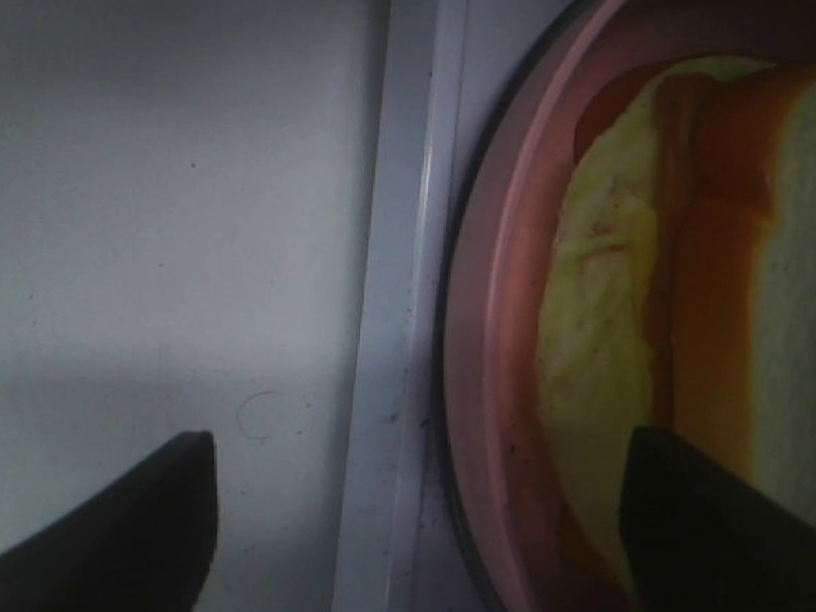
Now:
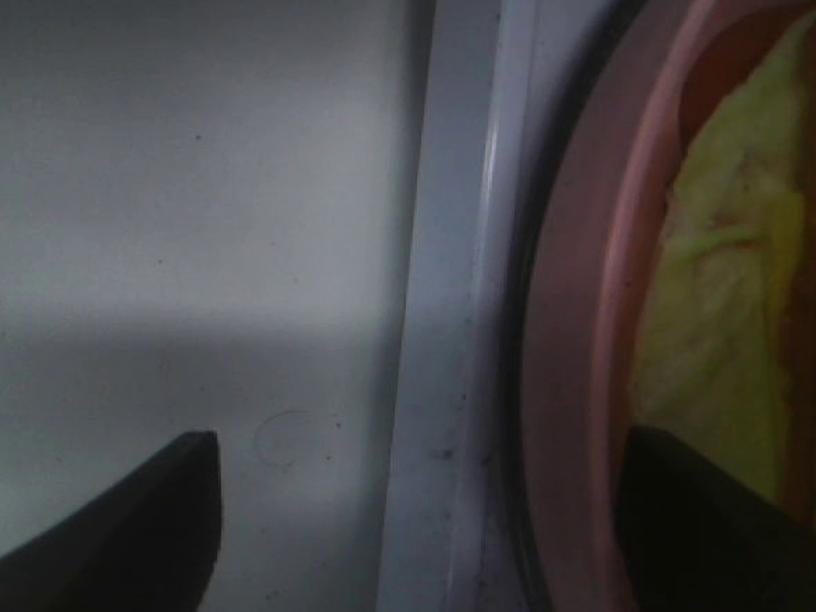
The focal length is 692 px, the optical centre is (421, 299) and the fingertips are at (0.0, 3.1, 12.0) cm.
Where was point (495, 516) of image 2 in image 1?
[431, 471]
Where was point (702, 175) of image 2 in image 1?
[583, 196]
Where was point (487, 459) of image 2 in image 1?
[425, 421]
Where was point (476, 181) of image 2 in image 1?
[415, 200]
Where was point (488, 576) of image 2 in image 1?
[427, 520]
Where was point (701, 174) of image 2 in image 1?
[582, 195]
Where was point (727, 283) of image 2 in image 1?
[604, 278]
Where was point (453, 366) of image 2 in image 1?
[398, 347]
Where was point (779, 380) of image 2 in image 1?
[644, 352]
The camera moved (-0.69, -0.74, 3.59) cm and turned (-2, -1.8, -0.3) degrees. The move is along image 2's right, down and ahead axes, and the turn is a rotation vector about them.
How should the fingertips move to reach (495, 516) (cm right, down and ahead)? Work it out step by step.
Same point in image 1: (431, 471)
Lens distortion: small
Without the rotation = (431, 471) rotated by (2, 1.8, 0.3) degrees = (452, 446)
Disparity in y = 446 − 516 = -70 px
Pixels from centre = 446 − 299 = 147 px
Depth = (focal length × move down − pixels from centre × move ahead) ÷ disparity = (692 × (-0.74) − 147 × 3.59) ÷ (-70) = (-512.08 − 527.73) ÷ (-70) = -1039.81 ÷ (-70) = 14.9 cm
Right of the camera = (x − centre x) × depth ÷ focal length = (495 − 421) × 14.9 ÷ 692 = 1.6 cm
Down from the camera = (y − centre y) × depth ÷ focal length = (516 − 299) × 14.9 ÷ 692 = 4.7 cm
From the fingertips = (right, down, depth) − fingertips = (1.6, 4.7, 14.9) − (0.0, 3.1, 12.0) = (1.6, 1.6, 2.9) cm
Between the fingers? no
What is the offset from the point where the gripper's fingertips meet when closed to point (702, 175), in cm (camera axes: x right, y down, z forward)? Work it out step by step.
Same point in image 1: (583, 196)
Lens distortion: small
Without the rotation = (583, 196) rotated by (2, 1.8, 0.3) degrees = (608, 171)
Disparity in x = 608 − 702 = -94 px
Pixels from centre = 608 − 421 = 187 px
Depth = (focal length × move right − pixels from centre × move ahead) ÷ disparity = (692 × (-0.69) − 187 × 3.59) ÷ (-94) = (-477.48 − 671.33) ÷ (-94) = -1148.81 ÷ (-94) = 12.2 cm
Right of the camera = (x − centre x) × depth ÷ focal length = (702 − 421) × 12.2 ÷ 692 = 5.0 cm
Down from the camera = (y − centre y) × depth ÷ focal length = (175 − 299) × 12.2 ÷ 692 = -2.2 cm
From the fingertips = (right, down, depth) − fingertips = (5.0, -2.2, 12.2) − (0.0, 3.1, 12.0) = (5.0, -5.3, 0.2) cm
Between the fingers? no
